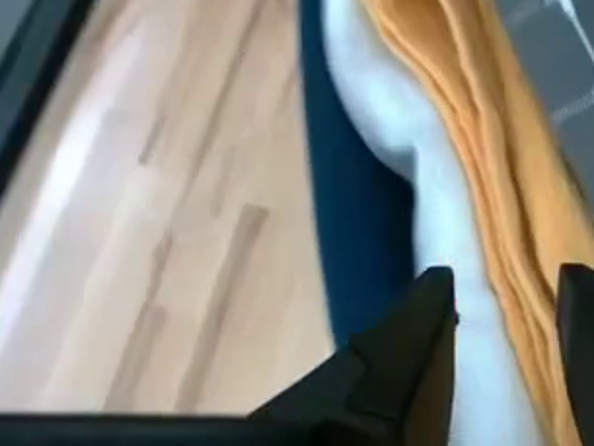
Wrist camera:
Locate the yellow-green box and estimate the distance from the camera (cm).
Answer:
No yellow-green box in this image.
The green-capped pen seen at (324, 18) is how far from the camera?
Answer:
Green-capped pen not visible.
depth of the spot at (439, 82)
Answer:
21.0 cm.
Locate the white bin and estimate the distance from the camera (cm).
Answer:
White bin not visible.
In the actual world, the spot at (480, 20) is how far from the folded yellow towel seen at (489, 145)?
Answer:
4.6 cm.
